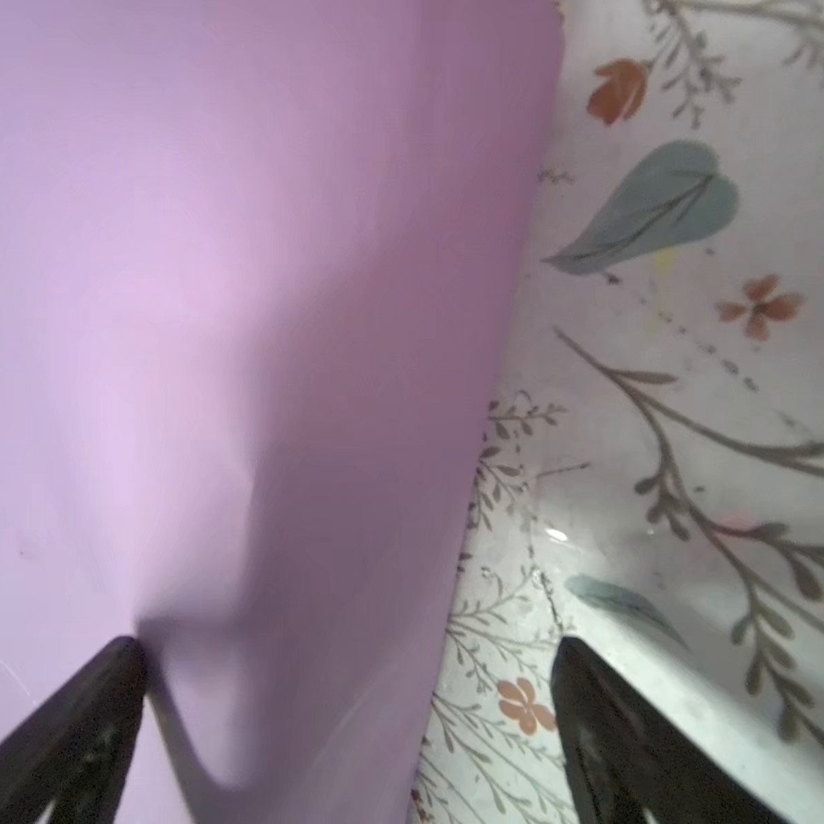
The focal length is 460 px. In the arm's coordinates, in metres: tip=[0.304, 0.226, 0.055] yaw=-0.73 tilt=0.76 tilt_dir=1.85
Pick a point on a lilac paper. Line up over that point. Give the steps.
Lilac paper: pixel (242, 184)
Where the gripper would land: (450, 586)
Error right in the picture ~ 0.001 m
Error up in the picture ~ 0.081 m
Picture right, in the arm's axes = (cos(yaw), sin(yaw)) = (cos(-0.73), sin(-0.73)) = (0.745, -0.667)
Picture up, in the arm's axes = (-sin(yaw), cos(yaw)) = (0.667, 0.745)
Move = error right * picture right + error up * picture up = 0.001 * (0.745, -0.667) + 0.081 * (0.667, 0.745) = (0.055, 0.060) m
Goal = tip + move = (0.304, 0.226) + (0.055, 0.060) = (0.359, 0.286) m
Distance to move = sqrt(0.055**2 + 0.060**2) = 0.081 m
Lined up to begin with (within 0.02 m)? 0.081 >= 0.02, so no
